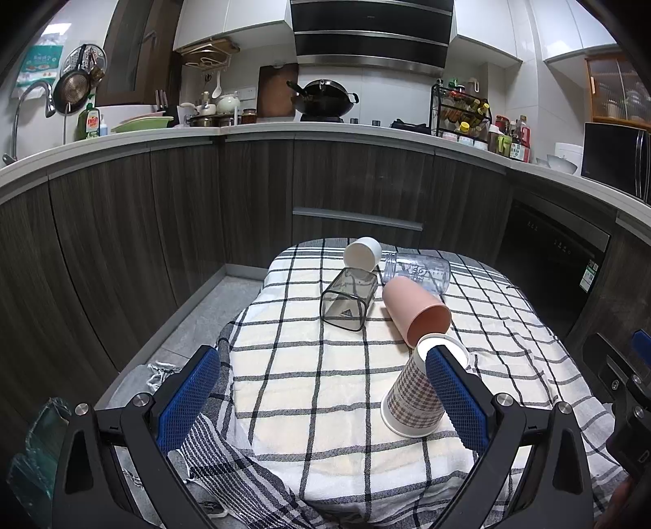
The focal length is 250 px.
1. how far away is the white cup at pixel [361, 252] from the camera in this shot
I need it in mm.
484 mm
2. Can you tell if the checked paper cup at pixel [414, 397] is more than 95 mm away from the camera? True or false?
True
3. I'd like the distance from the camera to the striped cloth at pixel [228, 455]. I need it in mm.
165 mm
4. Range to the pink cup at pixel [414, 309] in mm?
309 mm
